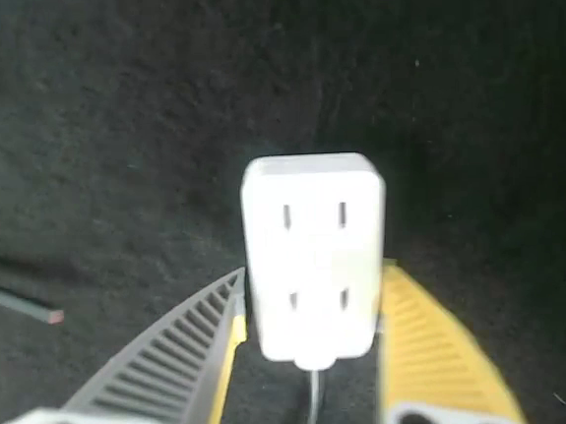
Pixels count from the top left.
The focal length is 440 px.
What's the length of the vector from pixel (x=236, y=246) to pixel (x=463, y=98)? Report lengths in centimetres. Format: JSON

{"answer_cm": 9.2}

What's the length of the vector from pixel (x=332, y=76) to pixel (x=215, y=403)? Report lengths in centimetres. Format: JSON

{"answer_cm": 10.4}

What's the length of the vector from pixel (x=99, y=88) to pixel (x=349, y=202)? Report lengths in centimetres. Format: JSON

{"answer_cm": 10.3}

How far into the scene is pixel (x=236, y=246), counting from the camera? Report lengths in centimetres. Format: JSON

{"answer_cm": 16.6}

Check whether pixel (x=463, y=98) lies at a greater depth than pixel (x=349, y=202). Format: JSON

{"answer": true}

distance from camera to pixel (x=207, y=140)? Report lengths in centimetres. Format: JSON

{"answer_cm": 15.5}

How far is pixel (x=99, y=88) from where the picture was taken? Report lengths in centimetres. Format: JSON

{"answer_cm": 15.9}

